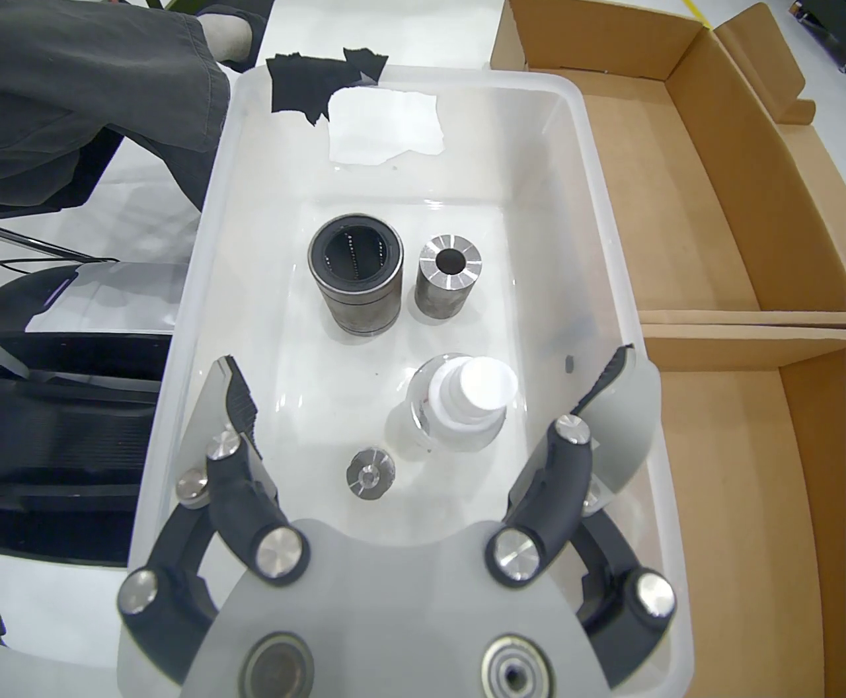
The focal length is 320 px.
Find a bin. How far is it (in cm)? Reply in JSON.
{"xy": [595, 191], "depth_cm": 15.4}
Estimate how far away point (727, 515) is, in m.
0.197
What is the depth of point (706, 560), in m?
0.188
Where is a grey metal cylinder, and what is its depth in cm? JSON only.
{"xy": [449, 274], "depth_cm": 20.3}
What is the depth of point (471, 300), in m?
0.240
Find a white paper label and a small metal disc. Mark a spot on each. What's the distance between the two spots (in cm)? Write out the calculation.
White paper label: pixel (383, 126), depth ≈ 20.1 cm
Small metal disc: pixel (369, 476), depth ≈ 15.5 cm
Difference in the image plane ≈ 20.5 cm
Depth difference = 20.1 - 15.5 = 4.6 cm
Total distance = √(difference in the image plane² + depth difference²) = √(20.5² + 4.6²) = 21.0 cm
